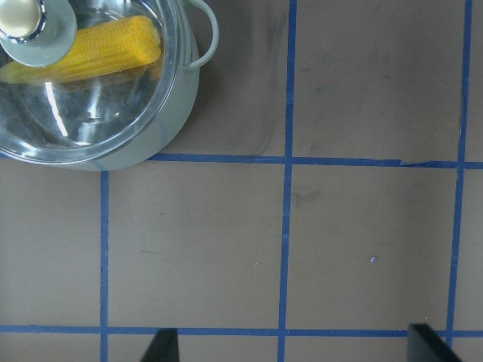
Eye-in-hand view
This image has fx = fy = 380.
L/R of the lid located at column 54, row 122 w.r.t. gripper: left
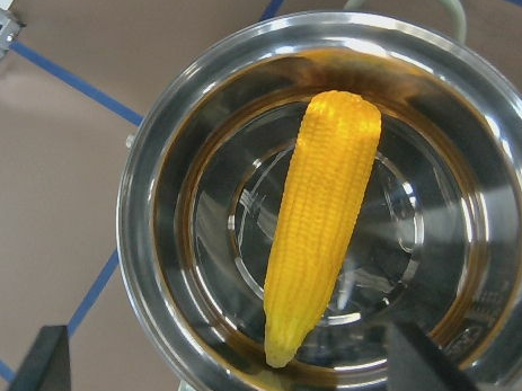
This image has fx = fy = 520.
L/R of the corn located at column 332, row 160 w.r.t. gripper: right
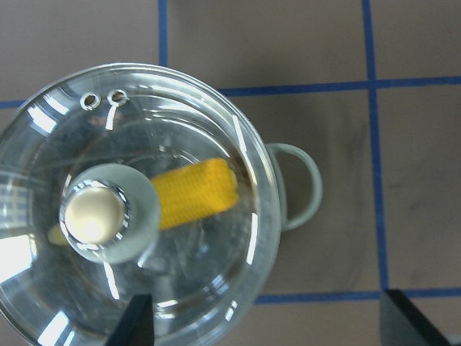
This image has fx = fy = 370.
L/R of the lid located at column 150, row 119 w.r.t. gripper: left
